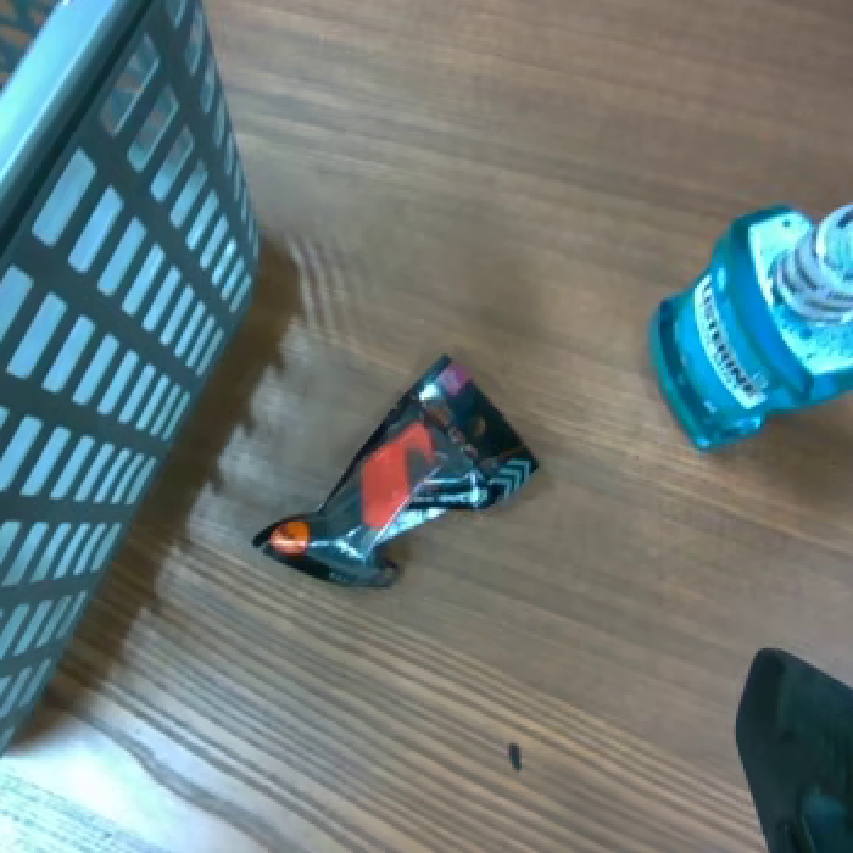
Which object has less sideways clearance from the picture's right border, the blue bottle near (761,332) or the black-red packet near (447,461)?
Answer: The blue bottle.
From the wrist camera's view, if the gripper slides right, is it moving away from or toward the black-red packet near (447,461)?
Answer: Toward.
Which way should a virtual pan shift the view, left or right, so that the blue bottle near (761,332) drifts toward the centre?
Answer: Right.
